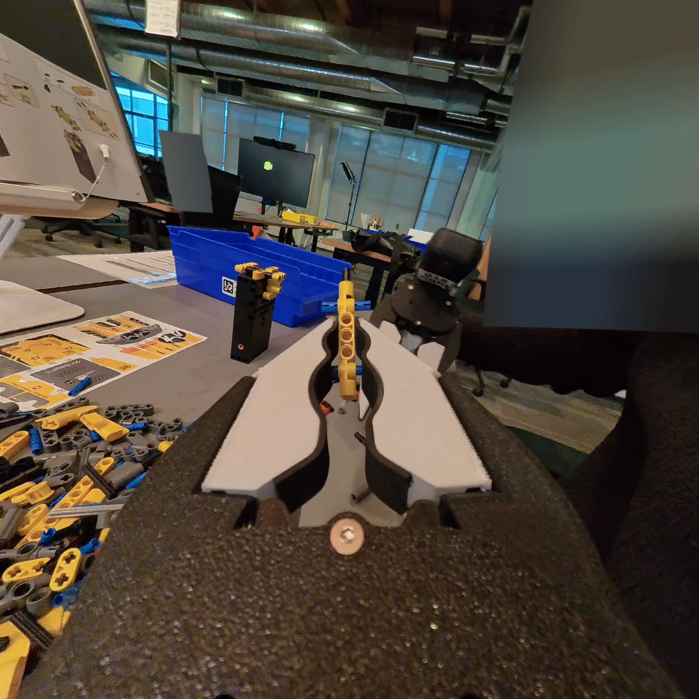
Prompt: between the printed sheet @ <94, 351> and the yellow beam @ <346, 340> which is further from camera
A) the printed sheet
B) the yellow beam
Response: A

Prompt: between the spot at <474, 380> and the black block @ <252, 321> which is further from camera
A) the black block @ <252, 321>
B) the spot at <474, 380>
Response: B

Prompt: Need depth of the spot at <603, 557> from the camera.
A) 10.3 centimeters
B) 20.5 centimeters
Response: B

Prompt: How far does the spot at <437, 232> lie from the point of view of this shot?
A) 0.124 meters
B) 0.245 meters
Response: B

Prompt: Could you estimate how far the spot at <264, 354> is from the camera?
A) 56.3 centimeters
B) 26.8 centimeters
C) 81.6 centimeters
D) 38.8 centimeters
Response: D

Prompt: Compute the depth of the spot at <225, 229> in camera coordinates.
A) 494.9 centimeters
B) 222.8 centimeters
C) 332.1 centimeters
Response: B

